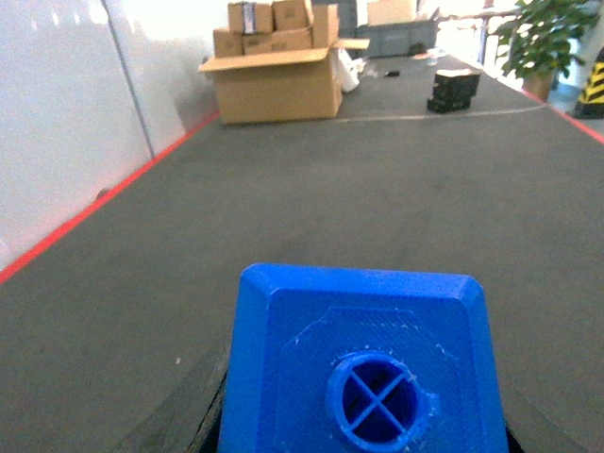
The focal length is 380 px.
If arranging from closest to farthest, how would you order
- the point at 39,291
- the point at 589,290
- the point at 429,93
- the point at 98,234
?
the point at 589,290 < the point at 39,291 < the point at 98,234 < the point at 429,93

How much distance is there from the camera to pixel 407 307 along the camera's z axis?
0.219 ft

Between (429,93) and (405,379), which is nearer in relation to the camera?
(405,379)

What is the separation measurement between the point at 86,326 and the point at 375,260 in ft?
1.46

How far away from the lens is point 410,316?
0.07 m

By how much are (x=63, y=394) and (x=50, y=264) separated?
0.35 m

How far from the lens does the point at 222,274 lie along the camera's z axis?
2.045 feet

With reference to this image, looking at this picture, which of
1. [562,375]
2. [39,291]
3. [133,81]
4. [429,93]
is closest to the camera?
[562,375]

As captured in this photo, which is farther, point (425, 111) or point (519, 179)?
point (425, 111)

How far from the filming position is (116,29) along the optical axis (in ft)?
3.56

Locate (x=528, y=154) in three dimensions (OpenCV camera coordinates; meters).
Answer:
(0.531, -0.198, 0.915)

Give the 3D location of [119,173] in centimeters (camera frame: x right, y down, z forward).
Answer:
(-54.0, -17.8, 107.5)

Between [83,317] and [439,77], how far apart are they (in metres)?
1.23

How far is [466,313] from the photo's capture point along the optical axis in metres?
0.07

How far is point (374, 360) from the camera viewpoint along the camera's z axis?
0.07 m

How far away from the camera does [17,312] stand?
0.60m

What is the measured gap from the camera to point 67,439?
0.40 m

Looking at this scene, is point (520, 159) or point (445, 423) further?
point (520, 159)

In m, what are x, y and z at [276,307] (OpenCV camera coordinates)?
(-0.006, 0.012, 0.065)

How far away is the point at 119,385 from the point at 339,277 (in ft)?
1.57

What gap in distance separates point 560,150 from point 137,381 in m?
1.01

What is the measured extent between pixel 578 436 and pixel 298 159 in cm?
83.8

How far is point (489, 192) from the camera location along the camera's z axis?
30.28 inches
